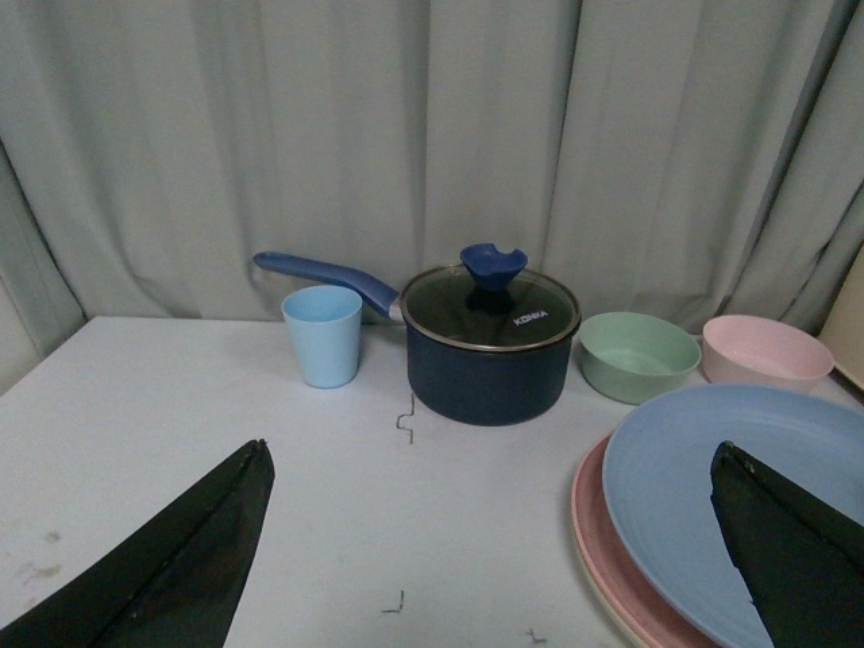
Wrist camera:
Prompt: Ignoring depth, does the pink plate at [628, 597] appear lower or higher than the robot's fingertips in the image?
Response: The pink plate at [628, 597] is lower in the image.

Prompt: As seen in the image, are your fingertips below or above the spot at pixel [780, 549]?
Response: In the image, the fingertips are above the spot at pixel [780, 549].

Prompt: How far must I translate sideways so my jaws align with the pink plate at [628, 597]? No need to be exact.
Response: For the pink plate at [628, 597]: 12 cm right.

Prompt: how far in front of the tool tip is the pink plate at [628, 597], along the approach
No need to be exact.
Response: Roughly 14 cm.

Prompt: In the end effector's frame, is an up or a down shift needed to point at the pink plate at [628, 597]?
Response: It's down in the gripper's frame.

